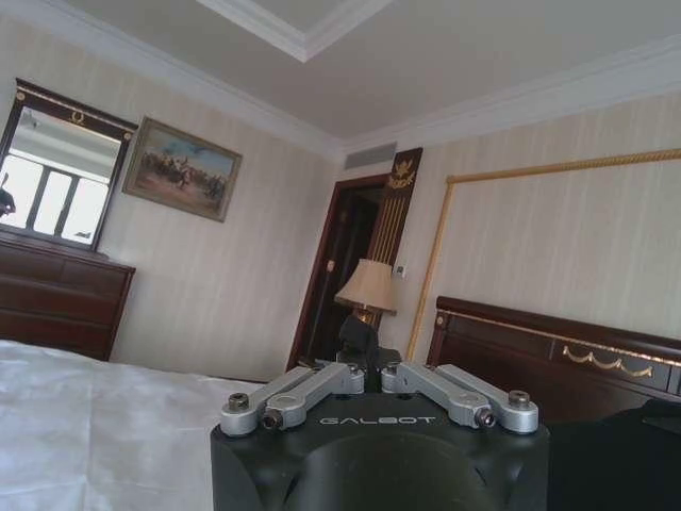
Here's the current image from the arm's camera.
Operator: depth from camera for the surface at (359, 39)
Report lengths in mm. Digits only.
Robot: 2440
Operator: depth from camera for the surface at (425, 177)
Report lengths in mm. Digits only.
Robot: 3049
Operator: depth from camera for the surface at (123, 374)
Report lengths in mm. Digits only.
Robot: 1340
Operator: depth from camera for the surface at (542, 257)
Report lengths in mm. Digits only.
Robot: 2125
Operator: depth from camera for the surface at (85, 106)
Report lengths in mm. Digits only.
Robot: 2926
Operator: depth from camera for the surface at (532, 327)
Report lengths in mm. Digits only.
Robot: 2025
